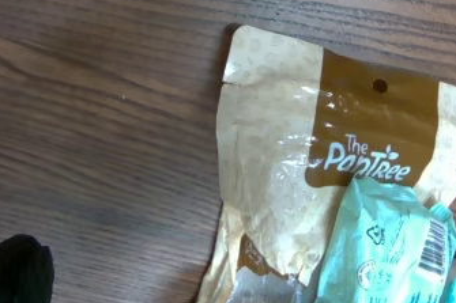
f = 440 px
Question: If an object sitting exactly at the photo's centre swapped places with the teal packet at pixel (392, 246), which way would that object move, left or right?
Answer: Right.

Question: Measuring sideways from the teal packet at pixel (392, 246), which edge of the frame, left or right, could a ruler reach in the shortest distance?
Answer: Right.

